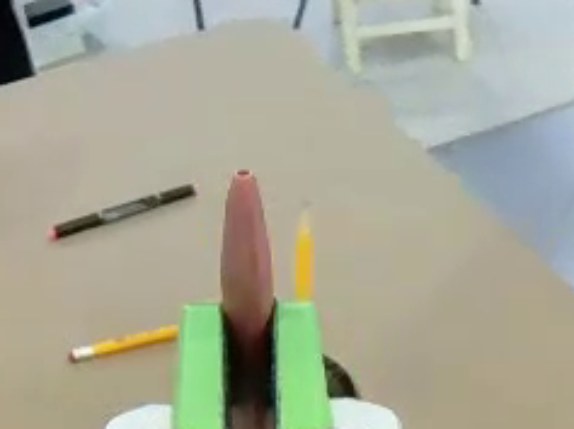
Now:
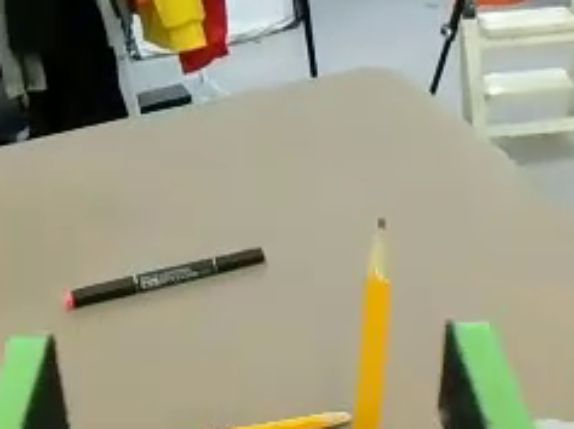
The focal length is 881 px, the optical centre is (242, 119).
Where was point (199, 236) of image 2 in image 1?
[138, 175]
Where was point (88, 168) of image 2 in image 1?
[34, 118]
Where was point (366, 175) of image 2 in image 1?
[262, 119]
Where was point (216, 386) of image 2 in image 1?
[172, 292]
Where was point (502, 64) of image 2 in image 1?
out of view
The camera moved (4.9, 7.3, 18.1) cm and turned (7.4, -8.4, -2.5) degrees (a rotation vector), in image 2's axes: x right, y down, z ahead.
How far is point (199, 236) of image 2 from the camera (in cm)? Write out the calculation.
Same point in image 1: (138, 175)
Lens distortion: small
Corrected for the turn = (138, 175) rotated by (-7.4, 8.4, 2.5) degrees = (262, 288)
Shift in x = 262 - 199 = 63 px
Pixels from centre = 262 - 242 = 20 px
Depth = (focal length * move right - pixels from centre * move ahead) / shift = (881 * 4.9 - 20 * 18.1) / 63 = (4316.9 - 362) / 63 = 3954.9 / 63 = 62.8 cm
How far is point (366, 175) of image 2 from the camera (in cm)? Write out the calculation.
Same point in image 1: (262, 119)
Lens distortion: small
Corrected for the turn = (262, 119) rotated by (-7.4, 8.4, 2.5) degrees = (391, 238)
Shift in y = 238 - 175 = 63 px
Pixels from centre = 238 - 119 = 119 px
Depth = (focal length * move down - pixels from centre * move ahead) / shift = (881 * 7.3 - 119 * 18.1) / 63 = (6431.3 - 2153.9) / 63 = 4277.4 / 63 = 67.9 cm
